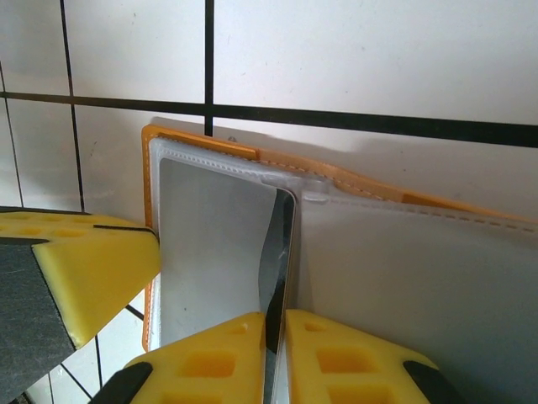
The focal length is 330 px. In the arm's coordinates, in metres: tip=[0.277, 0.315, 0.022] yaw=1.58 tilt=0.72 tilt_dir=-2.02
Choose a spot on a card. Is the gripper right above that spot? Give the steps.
Card: at (222, 253)
Spot straight below the gripper: (277, 327)
Offset right in the picture ≈ -0.021 m
Offset up in the picture ≈ 0.017 m
Picture right, in the arm's axes = (cos(yaw), sin(yaw)) = (cos(1.58), sin(1.58)) = (-0.009, 1.000)
Picture up, in the arm's axes = (-sin(yaw), cos(yaw)) = (-1.000, -0.009)
Move = offset right × picture right + offset up × picture up = -0.021 × (-0.009, 1.000) + 0.017 × (-1.000, -0.009) = (-0.017, -0.021) m
New position = tip + move = (0.277, 0.315) + (-0.017, -0.021) = (0.260, 0.294) m
Distance to move = √((-0.017)² + (-0.021)²) = 0.027 m
Lined up (within 0.02 m)? 0.027 ≥ 0.02, so no
